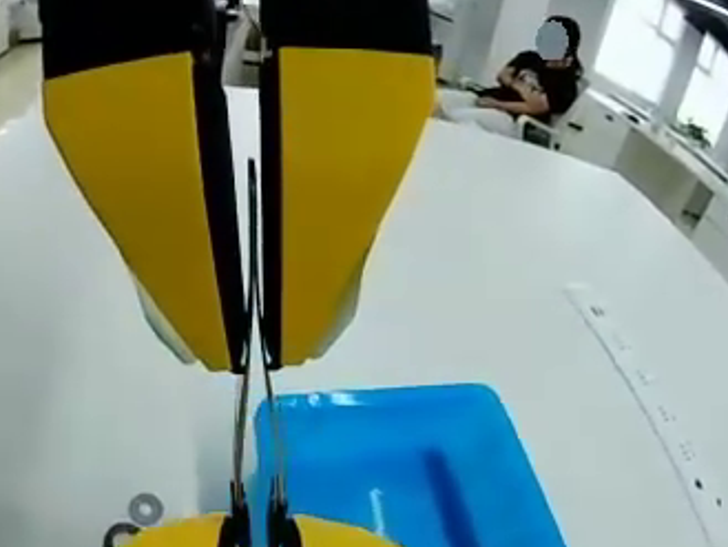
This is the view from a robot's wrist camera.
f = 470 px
> Between the surface at (330, 220) and the surface at (560, 211), how far is it? Round it. Answer in a sentence.
The distance is about 64 cm.
> Which of the surface at (653, 446) or the surface at (211, 147) is the shorter distance from the camera? Answer in a sentence.
That would be the surface at (211, 147).
> What is the depth value of the surface at (330, 220)? Round it. Tell me briefly.
About 6 cm from the camera.
